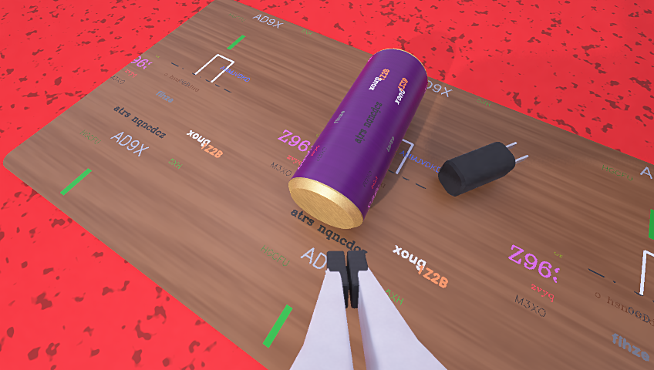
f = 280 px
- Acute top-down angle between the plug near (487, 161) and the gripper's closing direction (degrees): 21
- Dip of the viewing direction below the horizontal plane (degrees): 63
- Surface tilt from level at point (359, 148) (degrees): 15
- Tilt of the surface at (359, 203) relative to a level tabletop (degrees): 52
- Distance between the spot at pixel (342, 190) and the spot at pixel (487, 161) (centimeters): 11
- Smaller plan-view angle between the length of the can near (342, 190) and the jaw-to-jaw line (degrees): 61
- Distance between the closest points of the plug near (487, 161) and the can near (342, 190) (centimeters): 3
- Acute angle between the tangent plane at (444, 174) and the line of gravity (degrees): 0
